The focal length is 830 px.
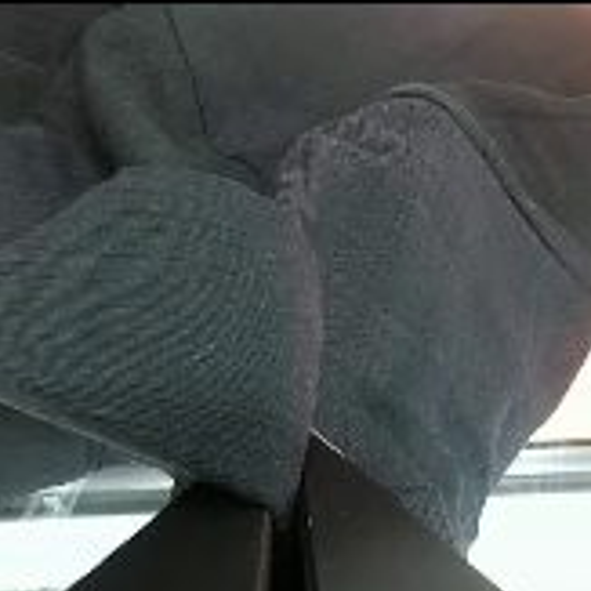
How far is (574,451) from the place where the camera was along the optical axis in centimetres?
39.8

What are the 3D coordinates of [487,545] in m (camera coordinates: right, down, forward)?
(0.095, 0.124, 0.406)

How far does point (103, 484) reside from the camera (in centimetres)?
40.5

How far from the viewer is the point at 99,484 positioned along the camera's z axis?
40.5 cm

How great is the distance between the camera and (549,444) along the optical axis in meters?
0.396

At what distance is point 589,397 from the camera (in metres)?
0.393

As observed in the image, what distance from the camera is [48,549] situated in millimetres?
408

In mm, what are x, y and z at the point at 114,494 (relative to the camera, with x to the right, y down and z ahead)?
(-90, 99, 406)

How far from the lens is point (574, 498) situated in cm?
40.3

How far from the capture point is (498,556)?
1.334 feet

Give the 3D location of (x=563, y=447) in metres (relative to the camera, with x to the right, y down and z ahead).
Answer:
(0.129, 0.073, 0.398)

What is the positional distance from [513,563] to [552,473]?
0.166 ft

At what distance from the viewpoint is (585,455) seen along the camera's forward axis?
399 millimetres
